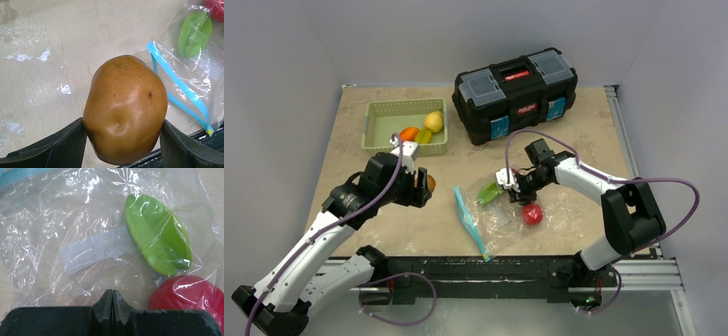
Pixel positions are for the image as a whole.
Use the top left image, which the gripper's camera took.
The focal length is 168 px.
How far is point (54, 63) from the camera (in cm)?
29.8
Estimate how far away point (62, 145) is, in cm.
9.0
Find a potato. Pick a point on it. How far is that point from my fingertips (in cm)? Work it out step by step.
Where the fingertips would meet: at (123, 121), depth ≈ 14.8 cm
Potato: at (125, 108), depth ≈ 11.5 cm
Forward = object depth − fingertip depth = 11.5 − 14.8 = -3.3 cm
Right of the fingertips ≈ 0.3 cm
Down from the fingertips ≈ -1.4 cm
Straight-line distance = √(forward² + right² + down²) = √((-3.3)² + 0.3² + (-1.4)²) = 3.6 cm
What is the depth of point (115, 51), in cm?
32.0
